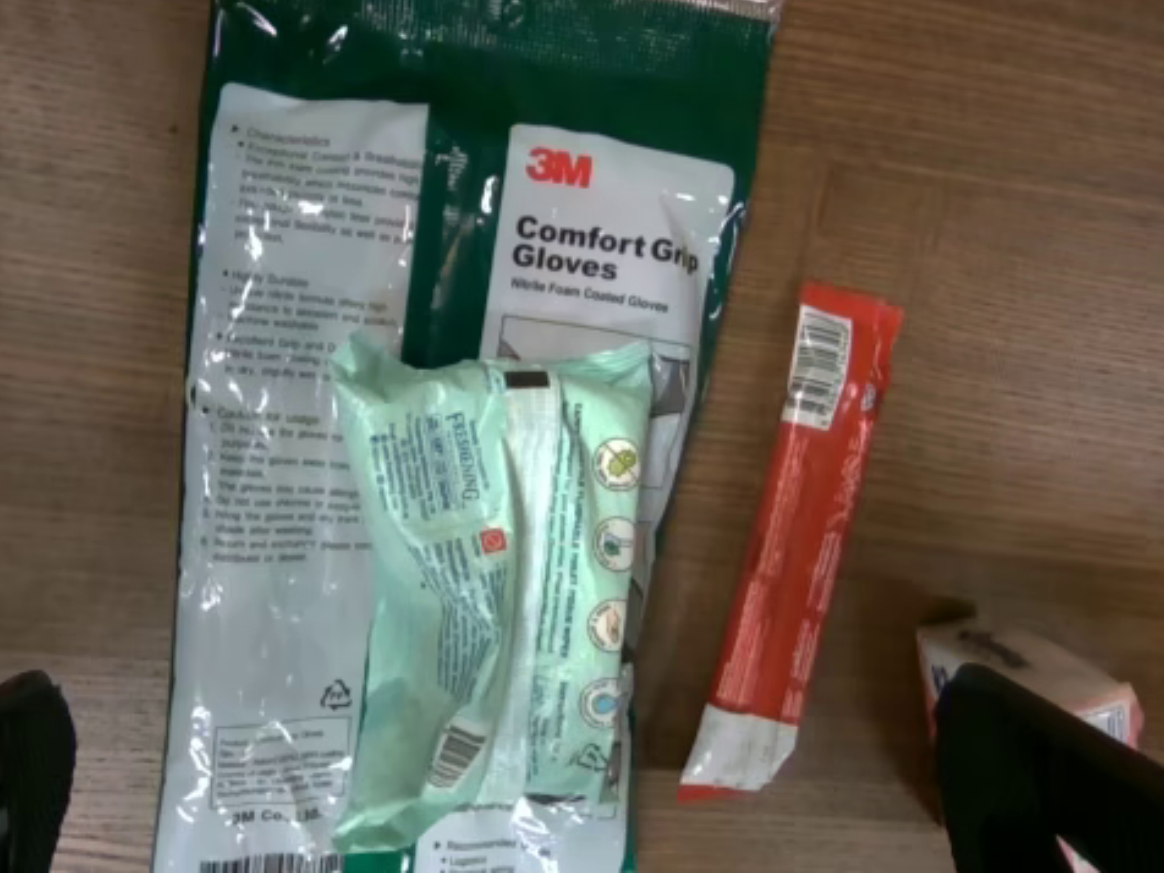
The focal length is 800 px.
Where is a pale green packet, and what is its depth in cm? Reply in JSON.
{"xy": [497, 441], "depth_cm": 18.0}
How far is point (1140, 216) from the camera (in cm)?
23.5
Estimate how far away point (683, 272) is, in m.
0.205
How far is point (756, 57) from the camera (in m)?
0.209
